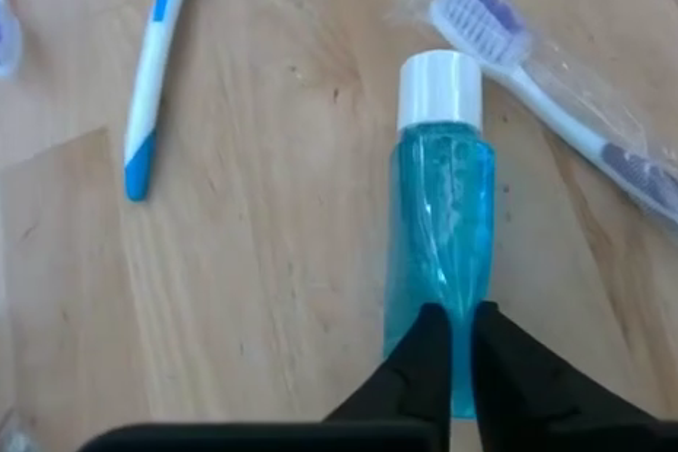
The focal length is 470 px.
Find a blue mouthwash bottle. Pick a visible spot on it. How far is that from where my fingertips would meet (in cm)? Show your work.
Where the fingertips would meet: pixel (454, 320), depth ≈ 11.0 cm
Blue mouthwash bottle: pixel (443, 212), depth ≈ 11.0 cm
Ahead = object depth − fingertip depth = 11.0 − 11.0 = 0.0 cm
Right of the fingertips ≈ -0.2 cm
Down from the fingertips ≈ -2.5 cm
Distance = √(ahead² + right² + down²) = √(0.0² + (-0.2)² + (-2.5)²) = 2.5 cm
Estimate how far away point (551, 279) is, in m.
0.118
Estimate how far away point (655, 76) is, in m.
0.119
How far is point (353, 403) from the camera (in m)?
0.063
